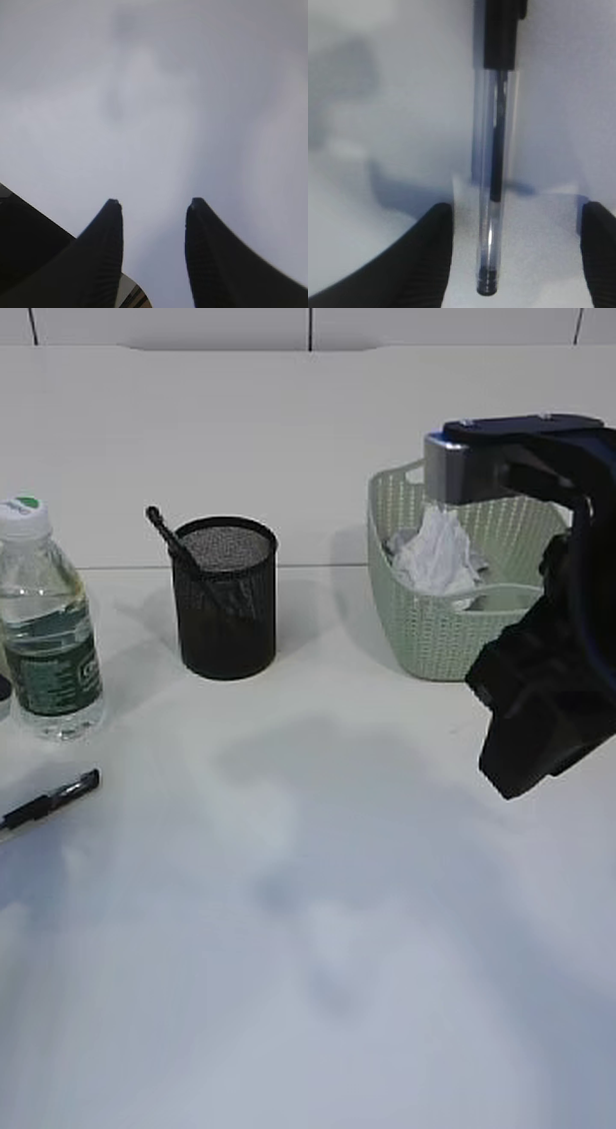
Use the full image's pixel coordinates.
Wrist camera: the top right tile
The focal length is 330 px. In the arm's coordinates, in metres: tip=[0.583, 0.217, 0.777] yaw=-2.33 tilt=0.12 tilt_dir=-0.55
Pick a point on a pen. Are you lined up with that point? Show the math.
Pen: pixel (495, 158)
Where the gripper would land: (516, 223)
Gap right in the image ≈ -0.008 m
Gap up in the image ≈ 0.026 m
Image right, in the arm's axes = (cos(yaw), sin(yaw)) = (cos(-2.33), sin(-2.33)) = (-0.688, -0.725)
Image up, in the arm's axes = (-sin(yaw), cos(yaw)) = (0.725, -0.688)
Move = gap right · image right + gap up · image up = -0.008 · (-0.688, -0.725) + 0.026 · (0.725, -0.688) = (0.024, -0.012) m
New position = tip + move = (0.583, 0.217) + (0.024, -0.012) = (0.607, 0.205) m
Distance to move = √(0.024² + (-0.012)²) = 0.027 m
Lined up (within 0.02 m)? 0.027 ≥ 0.02, so no
